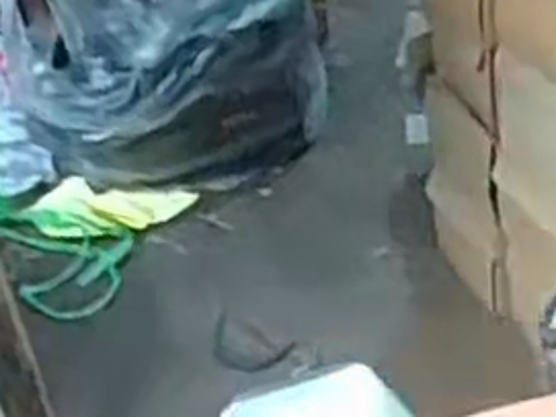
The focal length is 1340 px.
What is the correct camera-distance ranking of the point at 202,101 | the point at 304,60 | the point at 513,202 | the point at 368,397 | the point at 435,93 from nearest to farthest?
1. the point at 368,397
2. the point at 513,202
3. the point at 435,93
4. the point at 202,101
5. the point at 304,60

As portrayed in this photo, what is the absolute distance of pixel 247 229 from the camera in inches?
60.96

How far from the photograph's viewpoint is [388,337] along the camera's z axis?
1324mm

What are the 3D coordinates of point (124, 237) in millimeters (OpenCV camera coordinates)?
(-177, 33, 1540)

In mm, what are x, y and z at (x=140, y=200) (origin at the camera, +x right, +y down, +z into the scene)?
(-164, -10, 1602)

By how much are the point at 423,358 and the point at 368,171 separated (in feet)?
1.395

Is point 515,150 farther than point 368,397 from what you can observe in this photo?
Yes

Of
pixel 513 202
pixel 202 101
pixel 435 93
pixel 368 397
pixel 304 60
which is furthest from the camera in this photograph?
pixel 304 60

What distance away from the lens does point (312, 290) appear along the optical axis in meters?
1.414

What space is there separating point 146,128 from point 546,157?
1.941 ft

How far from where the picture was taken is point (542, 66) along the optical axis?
1103 mm

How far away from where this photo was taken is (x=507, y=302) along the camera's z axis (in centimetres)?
129.7

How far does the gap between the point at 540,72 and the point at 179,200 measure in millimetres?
623

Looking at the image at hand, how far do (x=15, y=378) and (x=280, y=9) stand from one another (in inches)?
27.24

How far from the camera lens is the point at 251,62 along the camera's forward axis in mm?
1648

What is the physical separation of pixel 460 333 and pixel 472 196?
14.2 cm

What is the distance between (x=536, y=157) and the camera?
114.9 centimetres

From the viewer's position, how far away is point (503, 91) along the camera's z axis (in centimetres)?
117.0

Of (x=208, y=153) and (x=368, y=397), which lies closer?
(x=368, y=397)

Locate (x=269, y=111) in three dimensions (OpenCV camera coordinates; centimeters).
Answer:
(-1.0, -12.0, 167.1)

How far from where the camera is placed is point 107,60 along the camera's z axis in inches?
60.09

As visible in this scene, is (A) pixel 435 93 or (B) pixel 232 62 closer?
(A) pixel 435 93

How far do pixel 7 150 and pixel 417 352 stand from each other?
2.023 ft
